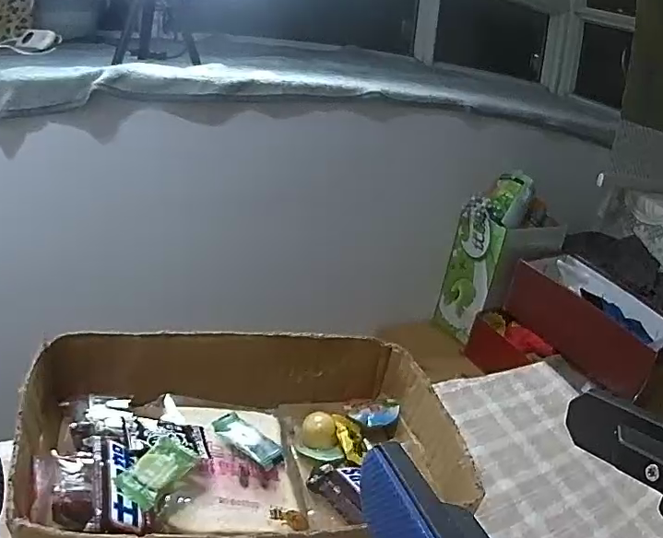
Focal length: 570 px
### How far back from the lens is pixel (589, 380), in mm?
Approx. 879 mm

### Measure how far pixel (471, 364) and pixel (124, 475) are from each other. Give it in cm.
Approx. 83.6 cm

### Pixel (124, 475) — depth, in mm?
Approx. 261 mm

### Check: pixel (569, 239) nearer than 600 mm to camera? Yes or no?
No

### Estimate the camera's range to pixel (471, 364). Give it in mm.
Approx. 1011 mm

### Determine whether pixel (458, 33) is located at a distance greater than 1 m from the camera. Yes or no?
Yes

